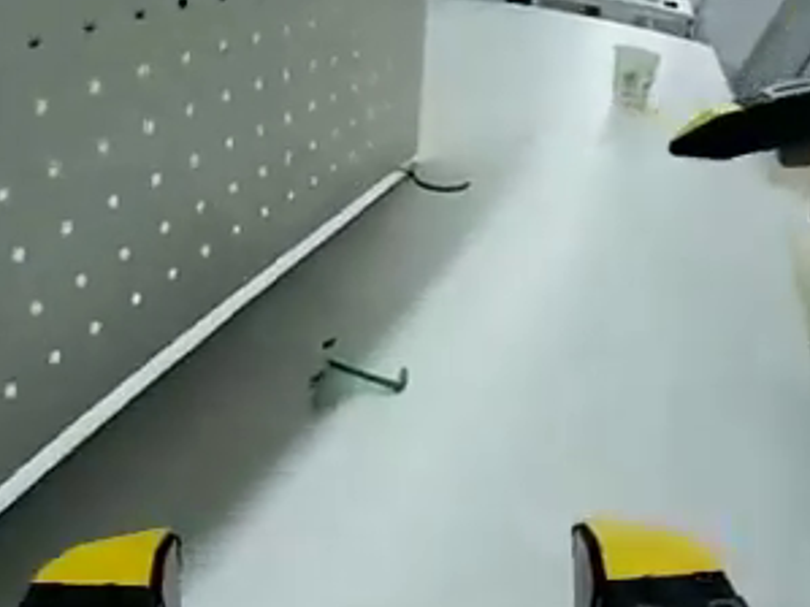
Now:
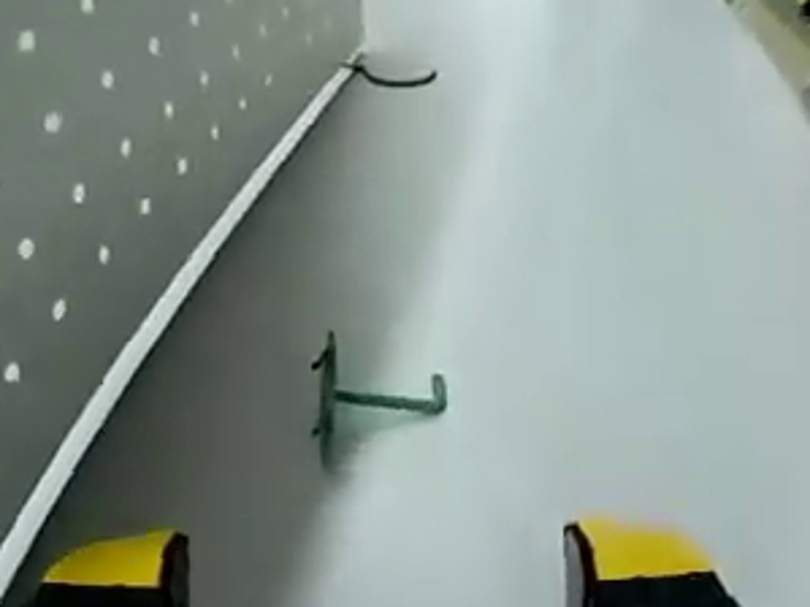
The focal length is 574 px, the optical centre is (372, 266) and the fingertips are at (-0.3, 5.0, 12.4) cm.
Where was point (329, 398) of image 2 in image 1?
[327, 362]
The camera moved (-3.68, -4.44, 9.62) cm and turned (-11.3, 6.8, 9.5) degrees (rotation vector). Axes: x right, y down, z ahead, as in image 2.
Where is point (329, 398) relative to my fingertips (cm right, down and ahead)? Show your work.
Match in image 1: (327, 362)
Lens distortion: small
With the camera's turn undone = (327, 362) rotated by (11.3, -6.8, -9.5) degrees = (266, 261)
Parallax in y = 261 - 398 = -137 px
Pixels from centre = 261 - 266 = -5 px
Depth = (focal length * move down - pixels from centre * move ahead) / parallax = (574 * (-4.44) - (-5) * 9.62) / (-137) = (-2548.56 - (-48.1)) / (-137) = -2500.46 / (-137) = 18.3 cm
Right of the camera = (x - centre x) * depth / focal length = (329 - 372) * 18.3 / 574 = -1.4 cm
Down from the camera = (y - centre y) * depth / focal length = (398 - 266) * 18.3 / 574 = 4.2 cm
From the fingertips = (right, down, depth) - fingertips = (-1.4, 4.2, 18.3) - (-0.3, 5.0, 12.4) = (-1.1, -0.8, 5.9) cm
Between the fingers? no
